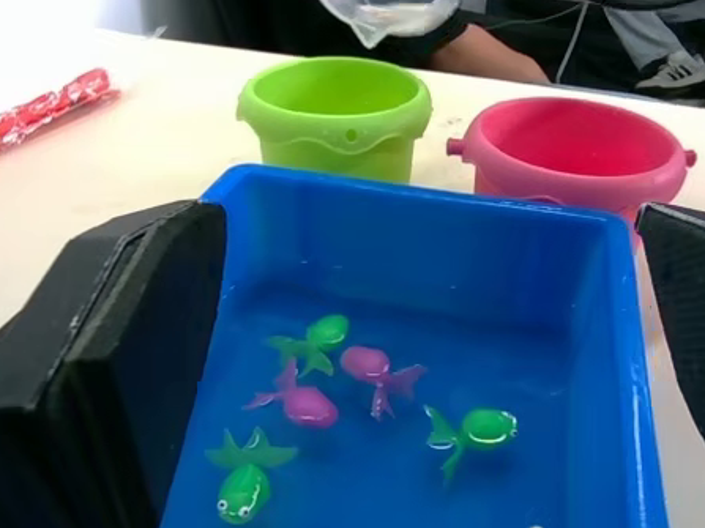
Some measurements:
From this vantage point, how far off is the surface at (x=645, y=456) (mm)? approximately 173 millimetres
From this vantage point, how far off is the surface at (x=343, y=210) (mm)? approximately 300 millimetres
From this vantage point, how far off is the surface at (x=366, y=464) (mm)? approximately 242 millimetres
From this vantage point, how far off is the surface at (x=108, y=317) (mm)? approximately 63 millimetres
